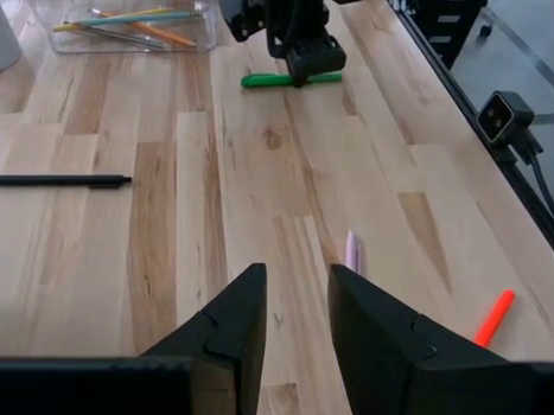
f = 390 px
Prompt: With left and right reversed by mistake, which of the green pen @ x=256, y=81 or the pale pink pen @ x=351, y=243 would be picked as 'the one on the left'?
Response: the pale pink pen

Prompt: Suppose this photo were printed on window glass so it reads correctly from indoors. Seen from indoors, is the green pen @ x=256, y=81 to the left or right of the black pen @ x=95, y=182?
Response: right

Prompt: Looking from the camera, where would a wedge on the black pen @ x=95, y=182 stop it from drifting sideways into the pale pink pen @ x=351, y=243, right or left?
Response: right

